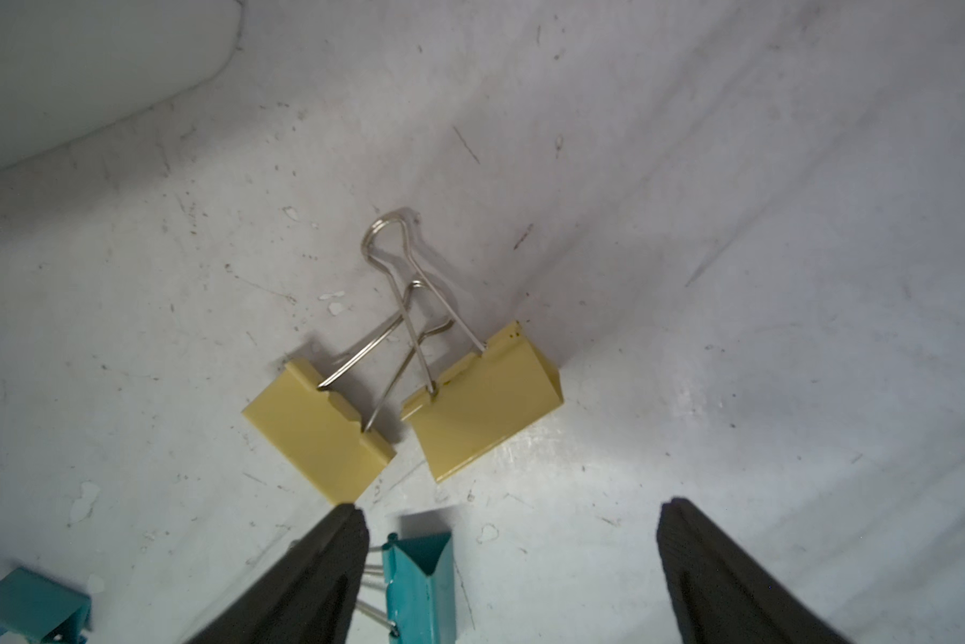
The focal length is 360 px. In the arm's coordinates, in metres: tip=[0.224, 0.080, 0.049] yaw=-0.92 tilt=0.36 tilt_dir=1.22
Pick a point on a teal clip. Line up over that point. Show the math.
Teal clip: at (416, 560)
Spot straight below the gripper: (531, 444)
Error right in the picture ~ -0.040 m
Error up in the picture ~ -0.041 m
Picture right, in the arm's axes = (cos(yaw), sin(yaw)) = (cos(-0.92), sin(-0.92)) = (0.606, -0.796)
Picture up, in the arm's axes = (-sin(yaw), cos(yaw)) = (0.796, 0.606)
Move = error right * picture right + error up * picture up = -0.040 * (0.606, -0.796) + (-0.041) * (0.796, 0.606) = (-0.057, 0.007) m
Target = tip + move = (0.224, 0.080) + (-0.057, 0.007) = (0.167, 0.087) m
Distance to move = sqrt((-0.057)**2 + 0.007**2) = 0.057 m
Lined up already (within 0.02 m)? 0.057 >= 0.02, so no
